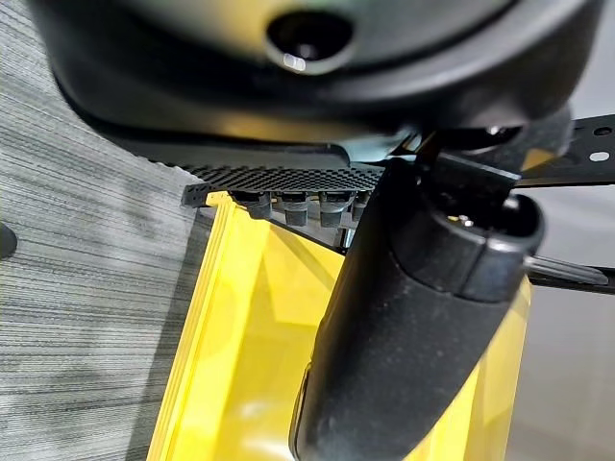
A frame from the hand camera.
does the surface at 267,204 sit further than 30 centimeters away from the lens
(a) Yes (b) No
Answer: b
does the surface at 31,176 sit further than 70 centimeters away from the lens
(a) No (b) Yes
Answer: a
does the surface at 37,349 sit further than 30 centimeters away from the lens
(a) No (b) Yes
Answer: b
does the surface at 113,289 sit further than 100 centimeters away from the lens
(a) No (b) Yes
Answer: a
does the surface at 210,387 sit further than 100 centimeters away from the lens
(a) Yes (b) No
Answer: b
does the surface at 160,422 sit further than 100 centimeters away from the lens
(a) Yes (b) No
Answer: b
